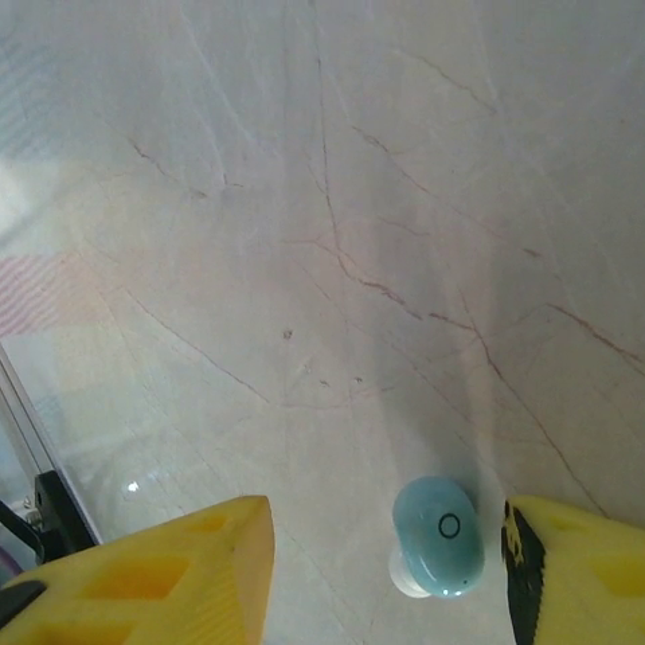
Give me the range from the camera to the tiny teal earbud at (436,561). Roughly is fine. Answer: 0.09 m
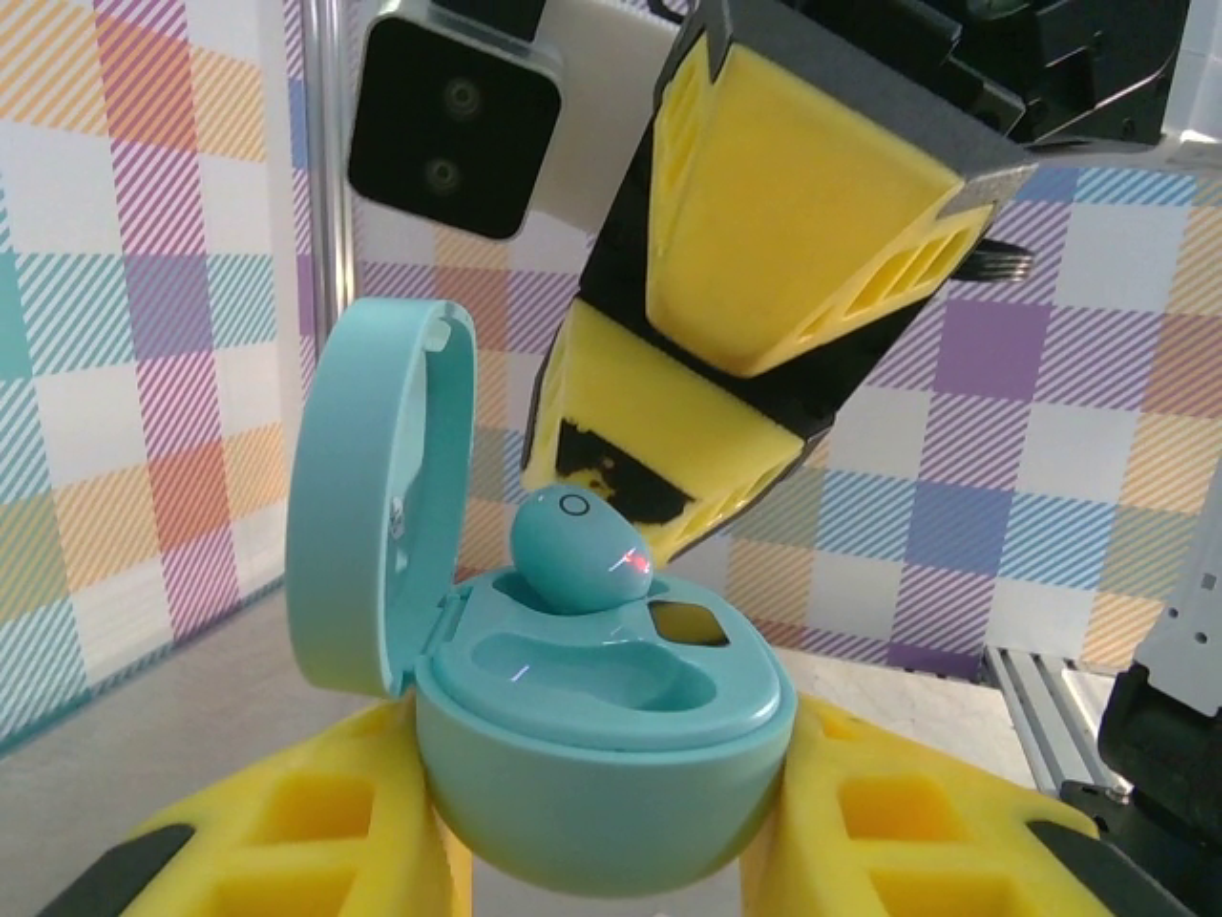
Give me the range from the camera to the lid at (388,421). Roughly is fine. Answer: 0.07 m
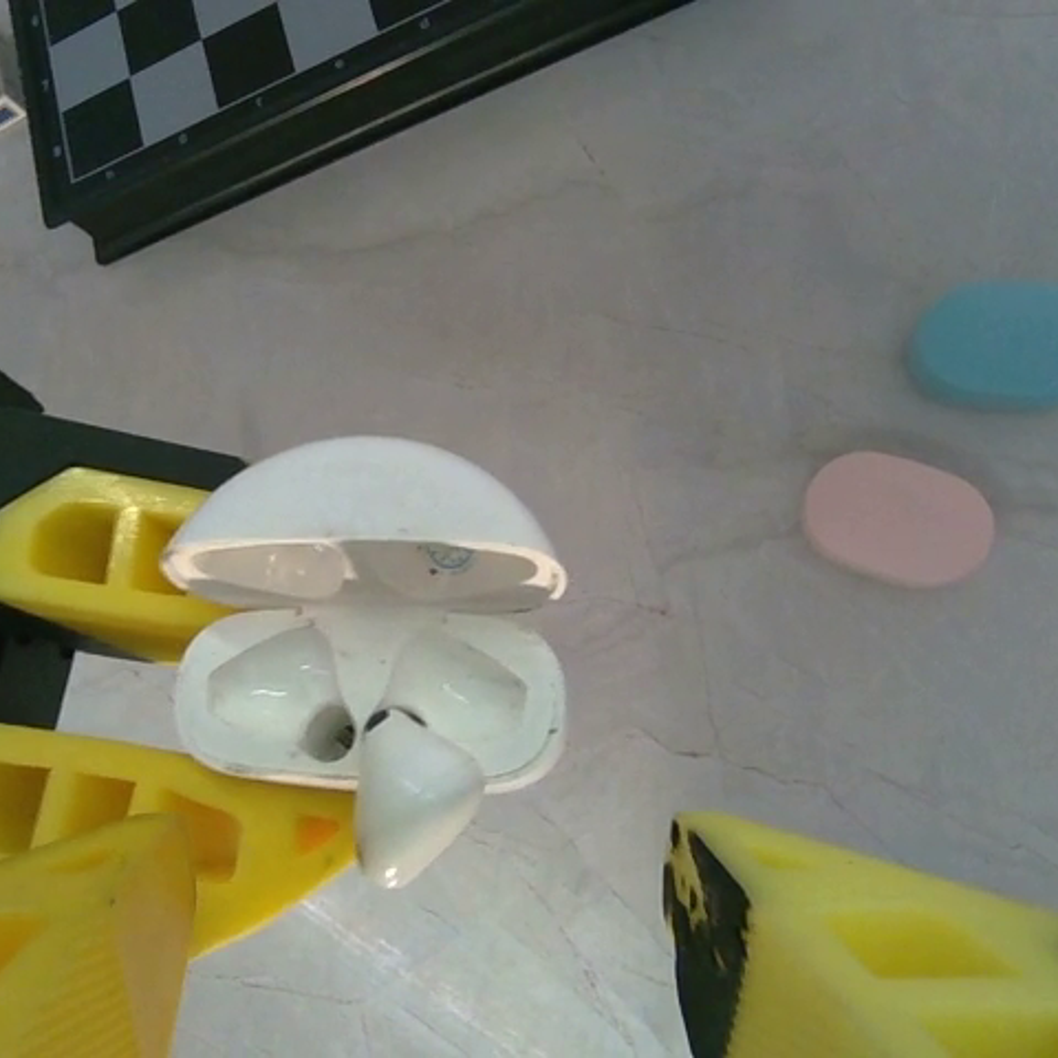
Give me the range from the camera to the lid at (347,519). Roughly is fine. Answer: 0.09 m
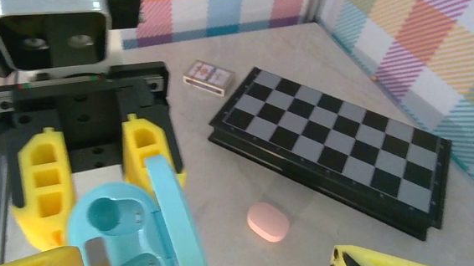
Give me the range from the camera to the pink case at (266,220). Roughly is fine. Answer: 0.45 m
